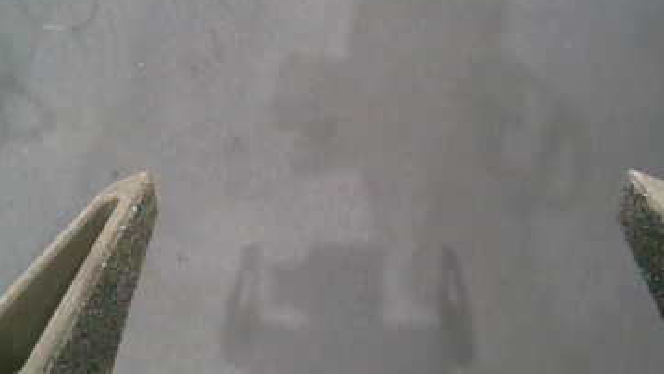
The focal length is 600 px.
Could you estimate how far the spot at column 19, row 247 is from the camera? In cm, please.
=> 31.9 centimeters.
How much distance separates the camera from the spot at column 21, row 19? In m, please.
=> 0.329 meters.
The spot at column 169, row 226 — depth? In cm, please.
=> 32.1 centimeters.
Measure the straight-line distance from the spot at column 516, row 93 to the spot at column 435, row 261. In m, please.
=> 0.102 meters.
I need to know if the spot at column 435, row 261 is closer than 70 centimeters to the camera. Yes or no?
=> Yes.
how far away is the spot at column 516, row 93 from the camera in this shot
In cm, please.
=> 33.0 centimeters.
